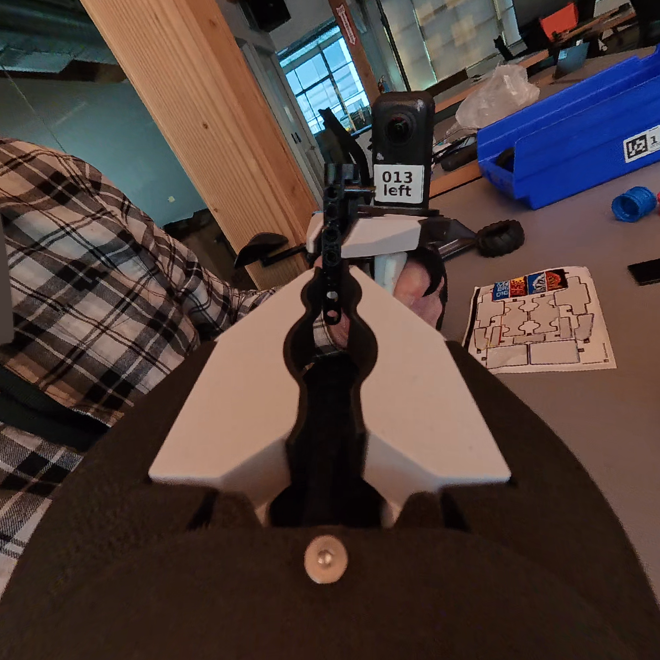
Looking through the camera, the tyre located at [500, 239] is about 43.3 cm away.
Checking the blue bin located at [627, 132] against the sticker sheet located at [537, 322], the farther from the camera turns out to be the blue bin.
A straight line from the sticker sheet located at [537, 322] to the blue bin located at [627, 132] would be 31.7 cm long.
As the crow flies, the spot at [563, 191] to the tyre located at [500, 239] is 14.4 cm.
